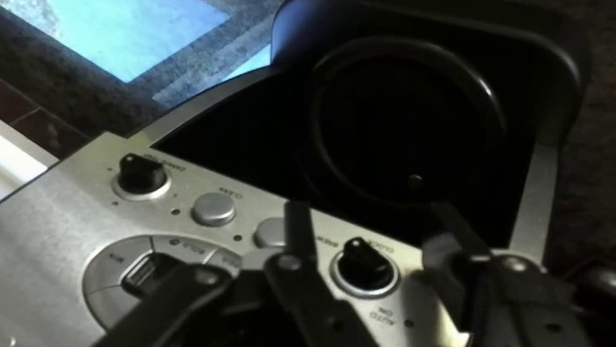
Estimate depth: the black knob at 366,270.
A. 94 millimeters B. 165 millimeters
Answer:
B.
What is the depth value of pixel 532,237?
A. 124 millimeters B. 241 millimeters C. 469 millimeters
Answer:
B.
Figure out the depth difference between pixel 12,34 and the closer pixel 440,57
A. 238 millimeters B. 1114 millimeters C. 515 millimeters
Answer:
A.
